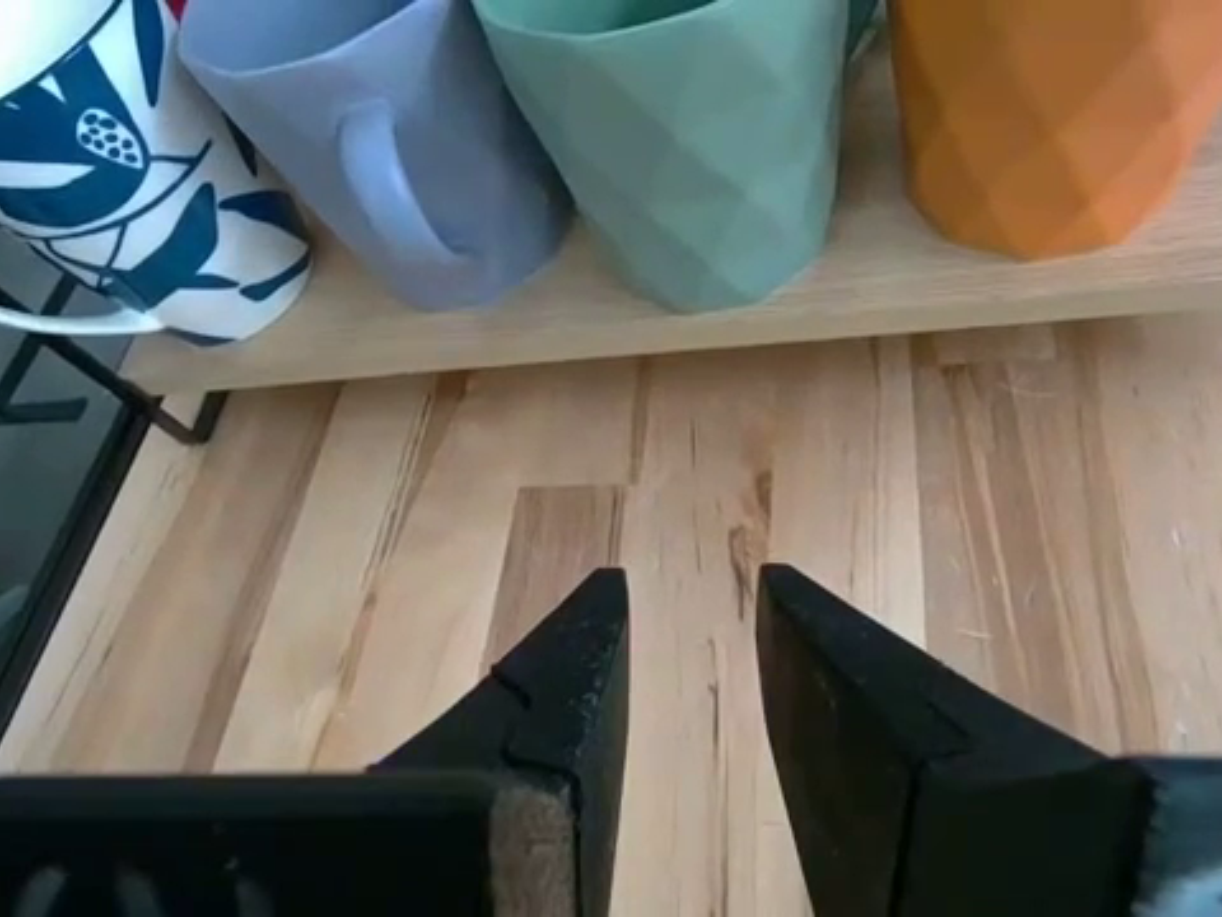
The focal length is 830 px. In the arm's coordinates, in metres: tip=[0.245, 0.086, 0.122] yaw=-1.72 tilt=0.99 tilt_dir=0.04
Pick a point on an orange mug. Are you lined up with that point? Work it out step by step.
Orange mug: at (1062, 92)
Where the gripper would land, going straight down: (801, 806)
Gap right in the picture ≈ 0.083 m
Gap up in the picture ≈ 0.120 m
Picture right, in the arm's axes = (cos(yaw), sin(yaw)) = (cos(-1.72), sin(-1.72)) = (-0.149, -0.989)
Picture up, in the arm's axes = (-sin(yaw), cos(yaw)) = (0.989, -0.149)
Move = gap right · picture right + gap up · picture up = 0.083 · (-0.149, -0.989) + 0.120 · (0.989, -0.149) = (0.106, -0.100) m
Target = tip + move = (0.245, 0.086) + (0.106, -0.100) = (0.351, -0.014) m
Distance to move = √(0.106² + (-0.100)²) = 0.146 m
Lined up (within 0.02 m)? 0.146 ≥ 0.02, so no
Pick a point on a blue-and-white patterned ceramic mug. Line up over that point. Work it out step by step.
Blue-and-white patterned ceramic mug: at (36, 100)
Where the gripper would land, going straight down: (801, 806)
Gap right in the picture ≈ -0.160 m
Gap up in the picture ≈ 0.148 m
Picture right, in the arm's axes = (cos(yaw), sin(yaw)) = (cos(-1.72), sin(-1.72)) = (-0.149, -0.989)
Picture up, in the arm's axes = (-sin(yaw), cos(yaw)) = (0.989, -0.149)
Move = gap right · picture right + gap up · picture up = -0.160 · (-0.149, -0.989) + 0.148 · (0.989, -0.149) = (0.170, 0.136) m
Target = tip + move = (0.245, 0.086) + (0.170, 0.136) = (0.415, 0.222) m
Distance to move = √(0.170² + 0.136²) = 0.218 m
Lined up before moving (within 0.02 m)? 0.218 ≥ 0.02, so no
